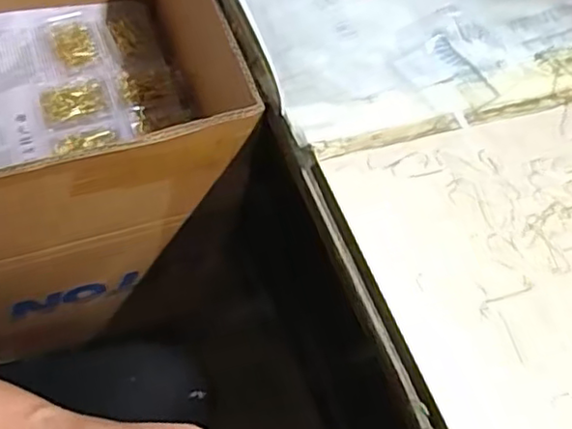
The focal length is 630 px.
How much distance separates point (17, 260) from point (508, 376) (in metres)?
0.396

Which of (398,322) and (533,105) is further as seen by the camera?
(533,105)

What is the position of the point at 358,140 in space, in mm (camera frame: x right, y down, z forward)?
(49, -54, 472)

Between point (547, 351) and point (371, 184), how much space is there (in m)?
0.142

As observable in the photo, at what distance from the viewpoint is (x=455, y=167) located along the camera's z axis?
0.475 m

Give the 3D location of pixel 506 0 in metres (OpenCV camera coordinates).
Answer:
(0.175, -0.178, 0.560)

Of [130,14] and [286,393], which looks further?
[286,393]

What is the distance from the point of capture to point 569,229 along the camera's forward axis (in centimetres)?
46.5

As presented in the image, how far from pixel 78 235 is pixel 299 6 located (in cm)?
27.7

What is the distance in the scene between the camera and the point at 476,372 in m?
0.410

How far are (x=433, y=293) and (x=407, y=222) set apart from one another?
0.050 meters

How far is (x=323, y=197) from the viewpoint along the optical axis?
1.501 ft

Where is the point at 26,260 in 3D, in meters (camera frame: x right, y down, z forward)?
(-0.240, 0.044, 0.552)

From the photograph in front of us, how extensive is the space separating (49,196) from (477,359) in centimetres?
31.3

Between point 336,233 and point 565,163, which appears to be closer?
point 336,233

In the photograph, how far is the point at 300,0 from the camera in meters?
0.524

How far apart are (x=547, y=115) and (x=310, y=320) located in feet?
2.175

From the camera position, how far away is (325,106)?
48.2 cm

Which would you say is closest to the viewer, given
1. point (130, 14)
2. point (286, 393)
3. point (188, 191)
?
point (188, 191)

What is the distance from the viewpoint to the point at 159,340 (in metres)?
1.109

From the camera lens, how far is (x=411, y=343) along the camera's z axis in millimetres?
414

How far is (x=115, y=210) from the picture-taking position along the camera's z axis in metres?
0.534

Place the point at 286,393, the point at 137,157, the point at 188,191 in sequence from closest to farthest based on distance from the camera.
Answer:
the point at 137,157, the point at 188,191, the point at 286,393
